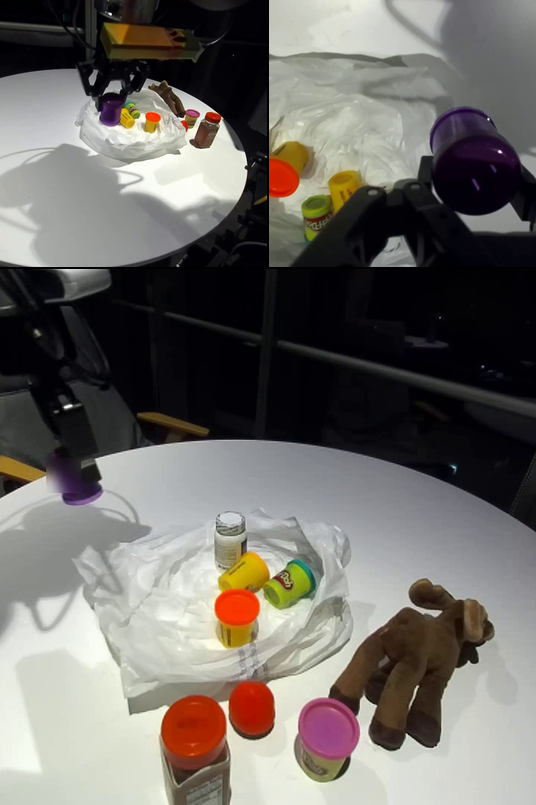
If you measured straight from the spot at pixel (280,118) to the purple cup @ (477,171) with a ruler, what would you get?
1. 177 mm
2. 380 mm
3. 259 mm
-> 3
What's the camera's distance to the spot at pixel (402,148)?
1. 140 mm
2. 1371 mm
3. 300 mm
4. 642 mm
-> 3
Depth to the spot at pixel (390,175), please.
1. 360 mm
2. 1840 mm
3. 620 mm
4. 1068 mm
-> 1
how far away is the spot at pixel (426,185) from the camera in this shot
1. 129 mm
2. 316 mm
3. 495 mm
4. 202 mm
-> 1
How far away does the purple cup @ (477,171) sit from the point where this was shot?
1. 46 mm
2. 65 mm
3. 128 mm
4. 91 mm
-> 3
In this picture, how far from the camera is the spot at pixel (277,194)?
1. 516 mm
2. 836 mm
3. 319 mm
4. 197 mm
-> 3
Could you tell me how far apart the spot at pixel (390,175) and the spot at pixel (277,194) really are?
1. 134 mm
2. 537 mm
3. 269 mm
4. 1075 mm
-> 1
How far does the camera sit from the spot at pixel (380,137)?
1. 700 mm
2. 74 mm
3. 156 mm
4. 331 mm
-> 4
